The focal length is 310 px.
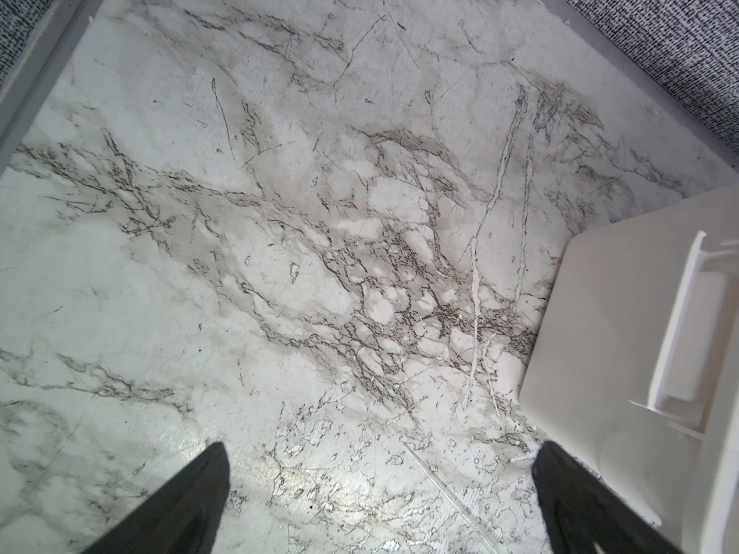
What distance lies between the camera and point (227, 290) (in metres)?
0.259

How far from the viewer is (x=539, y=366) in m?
0.290

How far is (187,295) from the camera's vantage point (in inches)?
9.96

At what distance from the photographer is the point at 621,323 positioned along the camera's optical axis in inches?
8.71

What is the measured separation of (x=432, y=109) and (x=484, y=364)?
0.235m

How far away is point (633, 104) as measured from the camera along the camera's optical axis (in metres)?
0.340

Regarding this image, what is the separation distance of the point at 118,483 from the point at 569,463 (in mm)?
314

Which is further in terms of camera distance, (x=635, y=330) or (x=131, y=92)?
(x=131, y=92)

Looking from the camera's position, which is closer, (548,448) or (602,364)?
(548,448)

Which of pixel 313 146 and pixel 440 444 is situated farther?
pixel 440 444

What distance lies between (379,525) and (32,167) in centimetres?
38.7

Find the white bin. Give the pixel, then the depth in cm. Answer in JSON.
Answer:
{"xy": [595, 312], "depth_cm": 24.9}

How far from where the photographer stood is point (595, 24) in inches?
13.83

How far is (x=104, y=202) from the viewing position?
0.797 feet

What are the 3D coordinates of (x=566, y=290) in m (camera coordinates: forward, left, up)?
(0.290, -0.190, -0.012)

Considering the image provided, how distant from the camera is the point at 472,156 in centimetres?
30.1

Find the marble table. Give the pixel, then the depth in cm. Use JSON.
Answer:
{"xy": [210, 240], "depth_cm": 25.7}

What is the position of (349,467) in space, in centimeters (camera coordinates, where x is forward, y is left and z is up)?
(27.6, 1.7, -16.1)

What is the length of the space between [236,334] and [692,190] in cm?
52.1
